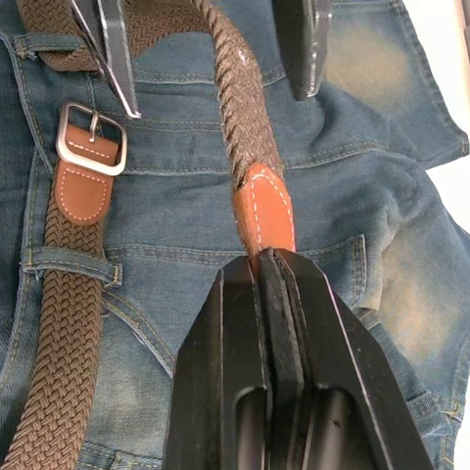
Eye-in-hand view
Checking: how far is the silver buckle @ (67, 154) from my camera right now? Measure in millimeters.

213 mm

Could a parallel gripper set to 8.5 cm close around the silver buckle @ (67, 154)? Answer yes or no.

yes

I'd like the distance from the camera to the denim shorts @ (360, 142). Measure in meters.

0.333 m

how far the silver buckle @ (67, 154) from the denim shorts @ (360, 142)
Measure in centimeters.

23.8 cm

